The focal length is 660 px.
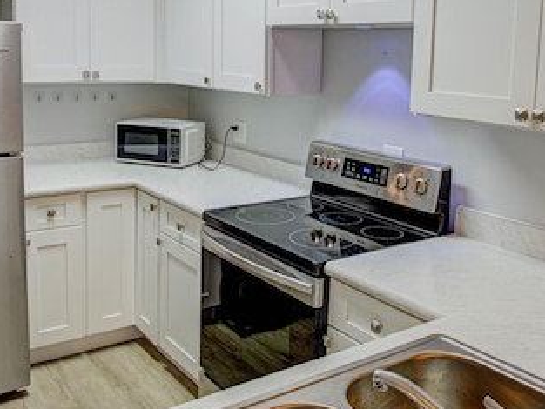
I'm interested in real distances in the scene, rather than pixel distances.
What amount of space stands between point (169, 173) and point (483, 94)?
2007 millimetres

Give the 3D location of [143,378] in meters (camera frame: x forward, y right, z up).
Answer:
(3.20, -0.61, -0.82)

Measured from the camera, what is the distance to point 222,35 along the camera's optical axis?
309cm

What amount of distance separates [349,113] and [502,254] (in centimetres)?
99

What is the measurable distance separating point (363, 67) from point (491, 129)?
2.33ft

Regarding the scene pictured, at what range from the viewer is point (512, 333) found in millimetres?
1561

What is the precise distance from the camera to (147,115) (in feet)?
13.3

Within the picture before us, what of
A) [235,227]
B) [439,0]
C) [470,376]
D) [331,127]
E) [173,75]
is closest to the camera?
[470,376]

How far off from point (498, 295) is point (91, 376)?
213 cm

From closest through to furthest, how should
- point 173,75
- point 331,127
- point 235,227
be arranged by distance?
point 235,227 < point 331,127 < point 173,75

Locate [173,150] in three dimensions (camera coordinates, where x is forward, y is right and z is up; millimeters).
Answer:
(3608, -540, 299)

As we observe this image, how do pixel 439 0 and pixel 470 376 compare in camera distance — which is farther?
pixel 439 0

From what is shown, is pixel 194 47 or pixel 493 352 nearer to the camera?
pixel 493 352

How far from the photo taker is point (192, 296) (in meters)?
2.90

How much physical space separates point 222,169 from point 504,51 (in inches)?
81.8

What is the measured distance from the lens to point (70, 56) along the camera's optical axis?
339 centimetres

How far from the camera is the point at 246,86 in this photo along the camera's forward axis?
9.66 feet

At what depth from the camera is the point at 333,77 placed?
2.92 metres

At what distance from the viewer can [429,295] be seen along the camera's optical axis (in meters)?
1.79

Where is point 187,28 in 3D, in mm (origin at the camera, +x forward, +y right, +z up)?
(3383, -442, 916)

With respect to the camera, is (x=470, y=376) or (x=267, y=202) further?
(x=267, y=202)

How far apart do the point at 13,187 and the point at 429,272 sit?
1.81m

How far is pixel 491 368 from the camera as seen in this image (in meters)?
1.38
